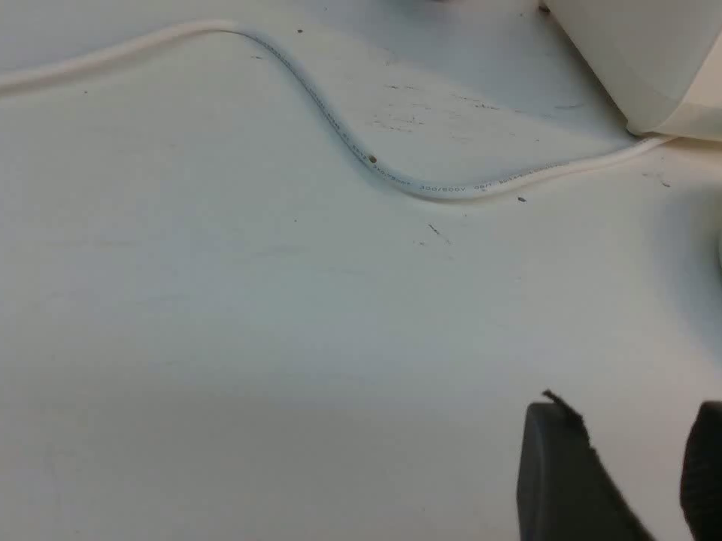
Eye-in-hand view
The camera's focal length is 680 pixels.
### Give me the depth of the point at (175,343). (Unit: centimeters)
23.5 cm.

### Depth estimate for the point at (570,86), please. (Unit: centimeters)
44.8 cm.

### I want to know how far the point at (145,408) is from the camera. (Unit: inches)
8.5 in.

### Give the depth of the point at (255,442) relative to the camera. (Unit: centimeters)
21.5 cm.

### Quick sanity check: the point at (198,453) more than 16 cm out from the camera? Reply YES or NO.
YES.

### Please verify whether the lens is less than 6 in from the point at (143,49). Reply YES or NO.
NO.

